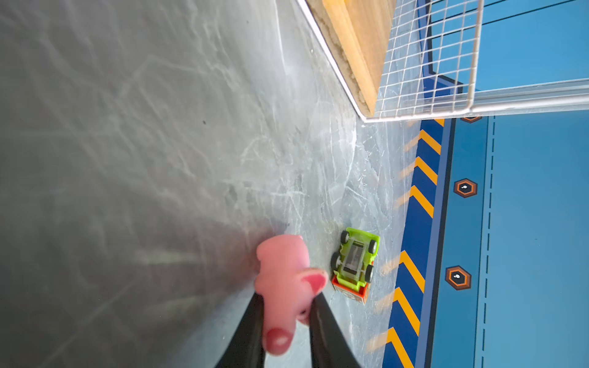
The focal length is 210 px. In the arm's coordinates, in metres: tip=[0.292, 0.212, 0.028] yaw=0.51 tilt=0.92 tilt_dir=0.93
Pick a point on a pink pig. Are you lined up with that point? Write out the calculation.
Pink pig: pixel (282, 274)
Going straight down, the gripper lands at: (255, 278)
Error right in the image ~ -0.006 m (as if seen from straight overhead; perspective puts the point's pixel right of the landing spot)
Error up in the image ~ 0.014 m
Image right, in the arm's axes = (cos(yaw), sin(yaw)) = (cos(0.51), sin(0.51)) = (0.873, 0.488)
Image up, in the arm's axes = (-sin(yaw), cos(yaw)) = (-0.488, 0.873)
Move = error right * image right + error up * image up = -0.006 * (0.873, 0.488) + 0.014 * (-0.488, 0.873) = (-0.012, 0.009) m
New position = tip + move = (0.292, 0.212) + (-0.012, 0.009) = (0.280, 0.221) m
Length of the move = sqrt((-0.012)**2 + 0.009**2) = 0.015 m
Lined up (within 0.02 m)? 0.015 < 0.02, so yes
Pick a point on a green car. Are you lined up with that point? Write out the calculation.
Green car: pixel (355, 259)
Going straight down, the gripper lands at: (255, 278)
Error right in the image ~ 0.095 m
Error up in the image ~ -0.025 m (as if seen from straight overhead; perspective puts the point's pixel above the landing spot)
Image right, in the arm's axes = (cos(yaw), sin(yaw)) = (cos(0.51), sin(0.51)) = (0.873, 0.488)
Image up, in the arm's axes = (-sin(yaw), cos(yaw)) = (-0.488, 0.873)
Move = error right * image right + error up * image up = 0.095 * (0.873, 0.488) + (-0.025) * (-0.488, 0.873) = (0.095, 0.025) m
New position = tip + move = (0.292, 0.212) + (0.095, 0.025) = (0.387, 0.237) m
Length of the move = sqrt(0.095**2 + 0.025**2) = 0.098 m
Lined up (within 0.02 m)? 0.098 >= 0.02, so no
